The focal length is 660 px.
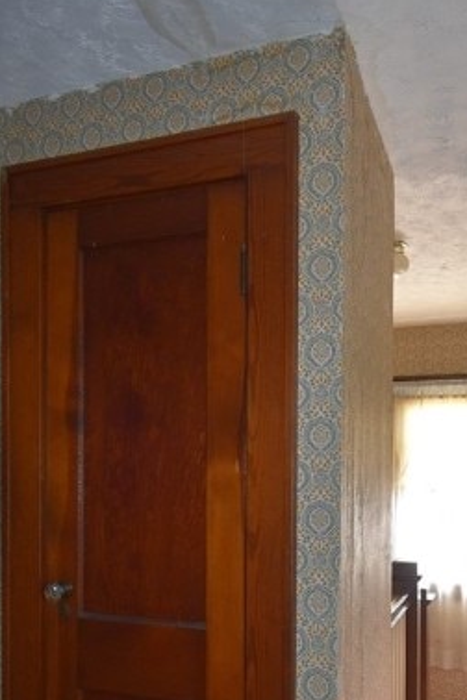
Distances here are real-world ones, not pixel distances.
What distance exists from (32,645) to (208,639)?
0.55m

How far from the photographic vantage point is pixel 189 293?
1753 mm

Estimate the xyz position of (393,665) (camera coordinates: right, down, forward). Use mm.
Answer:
(642, 1266, 2403)

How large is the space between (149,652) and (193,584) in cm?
23

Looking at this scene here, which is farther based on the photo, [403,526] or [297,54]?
[403,526]

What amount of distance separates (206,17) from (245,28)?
0.30 feet

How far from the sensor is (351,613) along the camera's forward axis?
59.9 inches

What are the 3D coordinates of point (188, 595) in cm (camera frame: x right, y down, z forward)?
(-12, 63, 160)

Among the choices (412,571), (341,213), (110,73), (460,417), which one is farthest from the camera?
(460,417)

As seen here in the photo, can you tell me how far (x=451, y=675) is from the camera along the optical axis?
13.5 ft

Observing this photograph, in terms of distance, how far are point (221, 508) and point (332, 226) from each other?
71cm

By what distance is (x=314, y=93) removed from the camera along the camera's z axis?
1.66 meters

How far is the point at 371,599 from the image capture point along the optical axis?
5.85 ft

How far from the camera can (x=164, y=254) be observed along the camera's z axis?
1.81 m

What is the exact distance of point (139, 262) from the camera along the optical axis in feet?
6.05

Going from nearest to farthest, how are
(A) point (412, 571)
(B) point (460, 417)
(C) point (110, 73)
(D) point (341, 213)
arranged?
1. (D) point (341, 213)
2. (C) point (110, 73)
3. (A) point (412, 571)
4. (B) point (460, 417)

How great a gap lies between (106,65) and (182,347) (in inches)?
28.6

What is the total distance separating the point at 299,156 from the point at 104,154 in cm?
55

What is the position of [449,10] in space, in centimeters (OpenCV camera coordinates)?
(49, -74, 160)

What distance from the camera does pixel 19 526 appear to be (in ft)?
6.00

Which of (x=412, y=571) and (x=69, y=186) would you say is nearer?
(x=69, y=186)

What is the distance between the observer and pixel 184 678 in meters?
1.56

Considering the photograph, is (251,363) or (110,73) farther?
(110,73)
